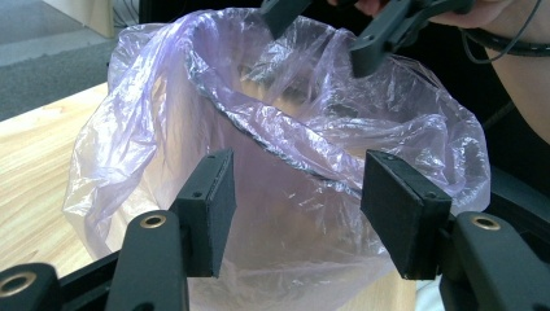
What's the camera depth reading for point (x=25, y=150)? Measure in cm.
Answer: 35.5 centimeters.
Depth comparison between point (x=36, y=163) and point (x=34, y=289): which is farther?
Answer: Point (x=36, y=163).
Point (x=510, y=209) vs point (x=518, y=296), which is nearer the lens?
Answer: Point (x=518, y=296).
